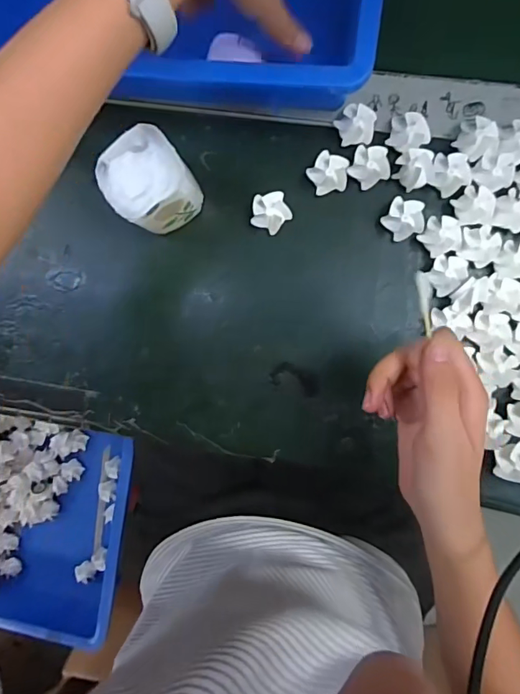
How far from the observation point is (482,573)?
296mm

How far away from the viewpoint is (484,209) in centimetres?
36.8

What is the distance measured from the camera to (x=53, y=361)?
442 mm

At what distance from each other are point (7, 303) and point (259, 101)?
302mm

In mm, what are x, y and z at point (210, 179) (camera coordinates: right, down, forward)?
(-45, -152, 416)

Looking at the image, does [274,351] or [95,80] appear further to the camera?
[274,351]

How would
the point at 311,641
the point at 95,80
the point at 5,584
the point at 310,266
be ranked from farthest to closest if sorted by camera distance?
the point at 5,584 > the point at 310,266 > the point at 311,641 > the point at 95,80

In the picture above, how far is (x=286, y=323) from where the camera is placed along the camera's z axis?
0.41 m

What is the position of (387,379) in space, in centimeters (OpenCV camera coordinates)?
(8.4, 2.1, 30.1)

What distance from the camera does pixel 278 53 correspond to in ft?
1.19

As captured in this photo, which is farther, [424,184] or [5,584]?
[5,584]

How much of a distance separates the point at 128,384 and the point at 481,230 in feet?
1.12

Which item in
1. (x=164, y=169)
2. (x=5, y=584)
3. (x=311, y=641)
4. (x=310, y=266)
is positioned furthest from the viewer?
(x=5, y=584)

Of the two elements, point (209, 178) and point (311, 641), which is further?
point (209, 178)

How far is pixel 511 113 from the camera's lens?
373 mm

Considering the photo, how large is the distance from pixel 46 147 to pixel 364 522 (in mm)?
487

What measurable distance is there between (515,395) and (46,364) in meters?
0.42

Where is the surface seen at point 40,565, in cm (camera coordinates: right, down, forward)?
(-34.7, 34.6, 72.3)

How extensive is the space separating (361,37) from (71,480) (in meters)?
0.68

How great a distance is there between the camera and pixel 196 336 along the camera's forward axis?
43.0 cm

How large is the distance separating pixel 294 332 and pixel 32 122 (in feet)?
0.84

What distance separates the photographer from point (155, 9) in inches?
8.95

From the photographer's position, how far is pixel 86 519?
2.346 ft
